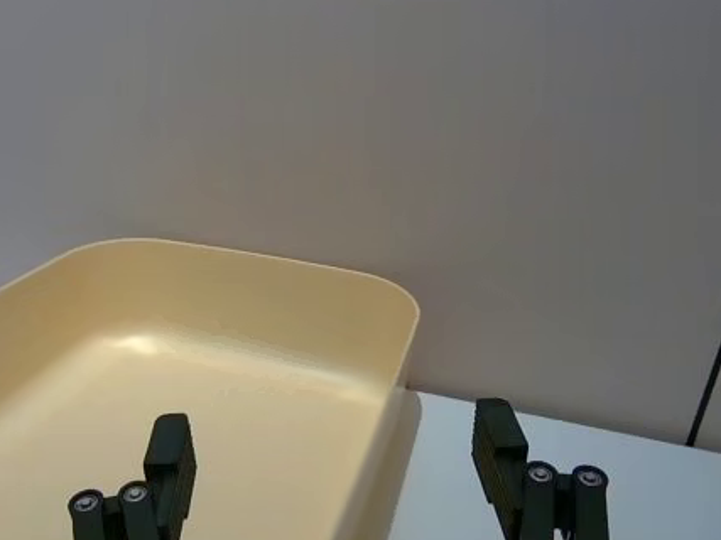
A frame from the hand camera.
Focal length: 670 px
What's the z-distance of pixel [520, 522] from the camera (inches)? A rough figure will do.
around 6 inches
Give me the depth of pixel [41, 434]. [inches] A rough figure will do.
around 15 inches
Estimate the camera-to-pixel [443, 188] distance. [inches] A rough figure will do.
around 16 inches
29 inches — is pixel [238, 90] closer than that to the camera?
yes
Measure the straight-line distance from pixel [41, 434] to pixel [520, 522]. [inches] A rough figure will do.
around 13 inches
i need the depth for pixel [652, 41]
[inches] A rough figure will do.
around 14 inches
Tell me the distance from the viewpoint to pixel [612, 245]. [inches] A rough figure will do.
around 16 inches
